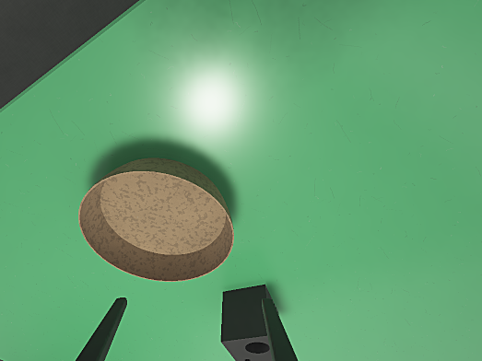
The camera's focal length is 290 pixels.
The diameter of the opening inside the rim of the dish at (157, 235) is 13.4 cm.
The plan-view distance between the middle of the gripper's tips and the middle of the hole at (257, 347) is 22.4 cm.
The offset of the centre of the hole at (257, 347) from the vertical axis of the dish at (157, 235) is 17.3 cm.
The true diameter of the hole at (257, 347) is 2.7 cm.
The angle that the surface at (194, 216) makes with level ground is 0 deg.
